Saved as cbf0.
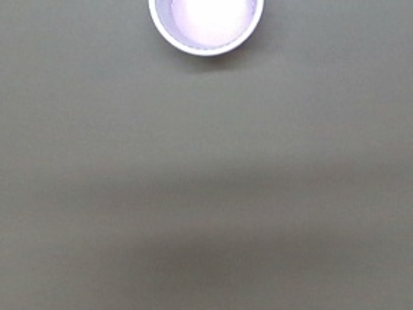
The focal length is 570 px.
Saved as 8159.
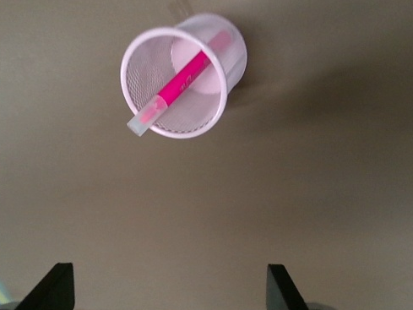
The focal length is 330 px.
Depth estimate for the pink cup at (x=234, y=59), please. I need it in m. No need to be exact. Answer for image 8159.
0.28 m, roughly.

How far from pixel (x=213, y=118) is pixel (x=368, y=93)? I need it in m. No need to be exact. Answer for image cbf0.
Just about 0.15 m.

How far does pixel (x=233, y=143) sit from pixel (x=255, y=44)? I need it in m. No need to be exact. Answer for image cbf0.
Approximately 0.10 m.

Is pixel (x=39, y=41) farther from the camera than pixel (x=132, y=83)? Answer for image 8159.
Yes

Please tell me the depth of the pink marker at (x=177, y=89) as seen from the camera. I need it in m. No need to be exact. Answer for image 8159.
0.28 m or so.

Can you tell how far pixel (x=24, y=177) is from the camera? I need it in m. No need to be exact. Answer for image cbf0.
About 0.57 m.

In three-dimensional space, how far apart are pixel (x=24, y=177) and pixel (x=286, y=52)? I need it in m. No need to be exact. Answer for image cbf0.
~0.29 m

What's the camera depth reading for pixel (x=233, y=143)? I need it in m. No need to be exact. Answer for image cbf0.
0.56 m from the camera.

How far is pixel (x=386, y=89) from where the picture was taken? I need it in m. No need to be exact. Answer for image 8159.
0.29 m from the camera.

